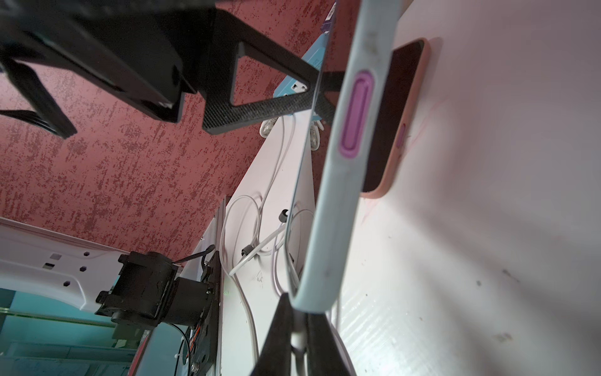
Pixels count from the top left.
**Give me the range from the camera to the spot at (x=138, y=271).
A: 10.0 centimetres
B: 17.4 centimetres
C: 30.4 centimetres
D: 53.0 centimetres**
C

**Please report the distance between the lens and the spot at (x=208, y=309).
A: 19.5 centimetres
B: 34.0 centimetres
C: 59.3 centimetres
D: 103.6 centimetres**
B

**the depth at the spot at (x=534, y=33)?
A: 17.7 centimetres
B: 12.3 centimetres
C: 8.5 centimetres**
B

**Estimate depth: the spot at (x=447, y=288).
A: 5.0 centimetres
B: 3.3 centimetres
C: 11.1 centimetres
D: 7.4 centimetres**
C

**the camera and the spot at (x=62, y=298) less than 60 centimetres apart?
A: No
B: Yes**
B

**quick check: the spot at (x=517, y=151) or the spot at (x=206, y=138) closer to cam?
A: the spot at (x=206, y=138)
B: the spot at (x=517, y=151)**
B

